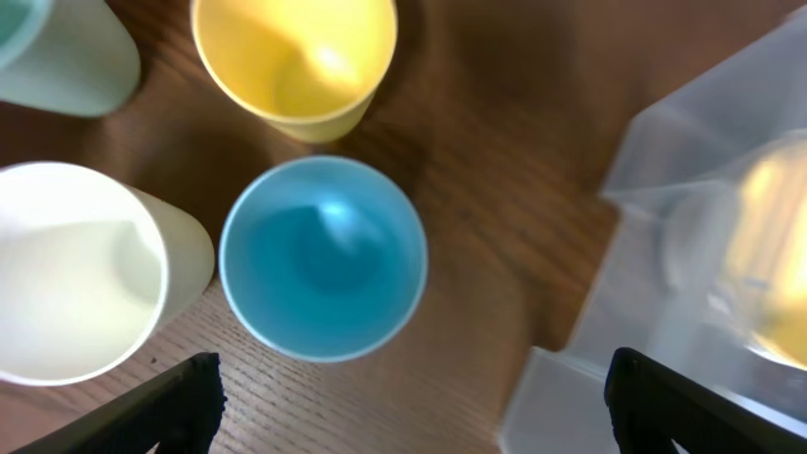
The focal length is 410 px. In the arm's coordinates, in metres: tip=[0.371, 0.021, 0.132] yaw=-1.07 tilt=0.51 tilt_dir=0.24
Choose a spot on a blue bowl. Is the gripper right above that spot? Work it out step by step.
Blue bowl: pixel (323, 257)
Where the gripper would land: (377, 315)
Error right in the picture ≈ -0.026 m
Error up in the picture ≈ 0.021 m
Picture right, in the arm's axes = (cos(yaw), sin(yaw)) = (cos(-1.07), sin(-1.07)) = (0.480, -0.877)
Picture up, in the arm's axes = (-sin(yaw), cos(yaw)) = (0.877, 0.480)
Move = error right · picture right + error up · picture up = -0.026 · (0.480, -0.877) + 0.021 · (0.877, 0.480) = (0.006, 0.033) m
Target = tip + move = (0.371, 0.021) + (0.006, 0.033) = (0.377, 0.054) m
Distance to move = √(0.006² + 0.033²) = 0.034 m
Lined up (within 0.02 m)? 0.034 ≥ 0.02, so no
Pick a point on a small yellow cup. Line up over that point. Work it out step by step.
Small yellow cup: pixel (295, 54)
Where the gripper would land: (377, 315)
Error right in the picture ≈ -0.043 m
Error up in the picture ≈ 0.135 m
Picture right, in the arm's axes = (cos(yaw), sin(yaw)) = (cos(-1.07), sin(-1.07)) = (0.480, -0.877)
Picture up, in the arm's axes = (-sin(yaw), cos(yaw)) = (0.877, 0.480)
Move = error right · picture right + error up · picture up = -0.043 · (0.480, -0.877) + 0.135 · (0.877, 0.480) = (0.098, 0.103) m
Target = tip + move = (0.371, 0.021) + (0.098, 0.103) = (0.469, 0.124) m
Distance to move = √(0.098² + 0.103²) = 0.142 m
Lined up before the move (within 0.02 m)? 0.142 ≥ 0.02, so no
